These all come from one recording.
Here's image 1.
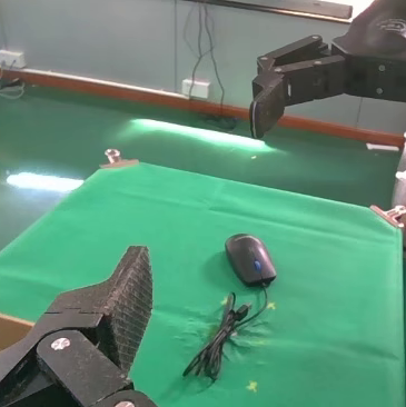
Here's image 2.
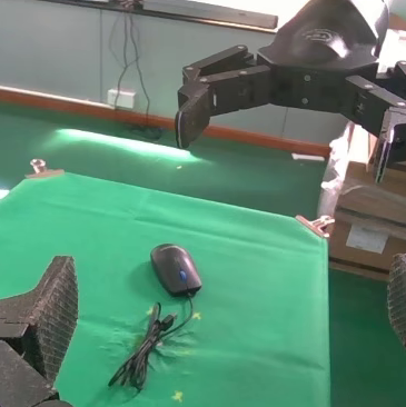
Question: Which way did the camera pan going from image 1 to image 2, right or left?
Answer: Right

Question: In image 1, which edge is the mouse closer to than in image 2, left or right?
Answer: Right

